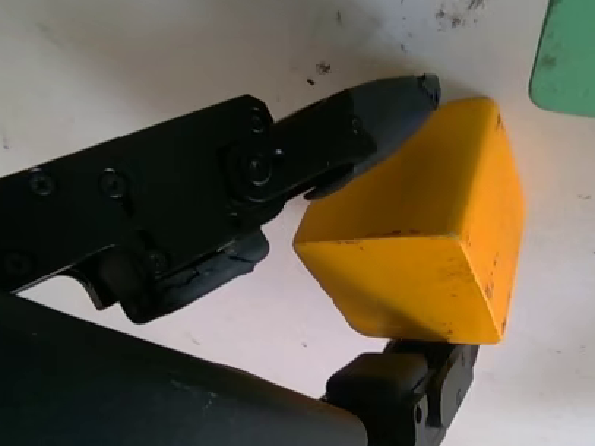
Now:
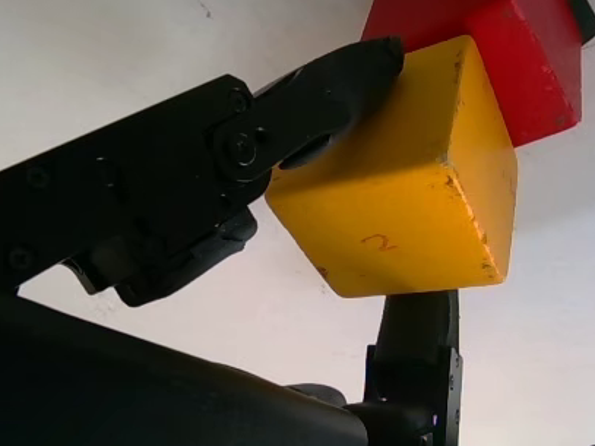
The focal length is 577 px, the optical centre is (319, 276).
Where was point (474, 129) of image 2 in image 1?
moved
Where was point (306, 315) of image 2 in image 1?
out of view
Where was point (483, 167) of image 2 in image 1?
moved
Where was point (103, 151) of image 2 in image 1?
on the gripper
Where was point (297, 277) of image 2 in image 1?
out of view
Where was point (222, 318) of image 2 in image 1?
out of view
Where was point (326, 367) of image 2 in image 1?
out of view
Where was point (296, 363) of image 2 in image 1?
out of view
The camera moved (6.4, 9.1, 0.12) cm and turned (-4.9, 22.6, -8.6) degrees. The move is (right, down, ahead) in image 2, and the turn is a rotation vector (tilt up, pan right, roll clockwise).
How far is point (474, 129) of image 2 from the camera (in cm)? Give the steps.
In image 1: it moved, so can't triangulate
Depth ~ 12.2 cm
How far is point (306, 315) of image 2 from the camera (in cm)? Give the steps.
In image 1: out of view, so can't triangulate
Depth ~ 38.1 cm
